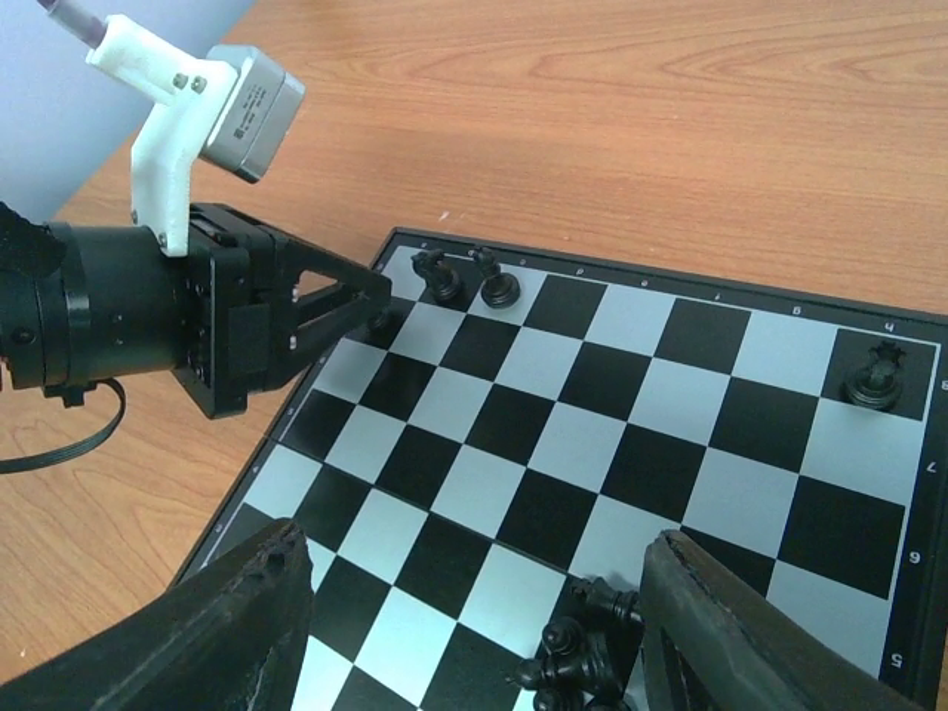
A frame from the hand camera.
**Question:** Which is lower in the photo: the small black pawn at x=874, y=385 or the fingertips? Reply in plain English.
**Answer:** In the photo, the fingertips appear lower than the small black pawn at x=874, y=385.

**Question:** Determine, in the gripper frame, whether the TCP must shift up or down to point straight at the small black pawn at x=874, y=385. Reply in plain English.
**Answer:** Move down.

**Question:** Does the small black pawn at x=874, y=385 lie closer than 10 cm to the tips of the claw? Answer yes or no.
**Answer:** no

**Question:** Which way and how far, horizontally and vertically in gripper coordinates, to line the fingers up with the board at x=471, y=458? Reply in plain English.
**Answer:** The gripper should go 0.4 cm to the left and 8.3 cm down.

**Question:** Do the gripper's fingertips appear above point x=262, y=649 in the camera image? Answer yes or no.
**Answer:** Yes.

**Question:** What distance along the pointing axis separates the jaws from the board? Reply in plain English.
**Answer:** Roughly 13.0 cm ahead of the tips.

